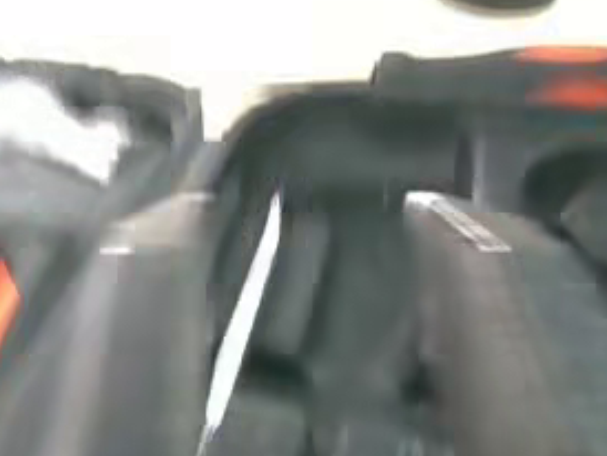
Which of pixel <506, 100> and pixel <32, 36> is the camera farther from? Tell me briefly.
Answer: Pixel <32, 36>, I'd say.
Which of pixel <215, 160> and pixel <404, 434> is the camera farther from? Tell me briefly.
Answer: Pixel <215, 160>, I'd say.
Which of pixel <266, 237> and pixel <74, 342> is the camera farther from? Tell me briefly.
Answer: Pixel <266, 237>, I'd say.
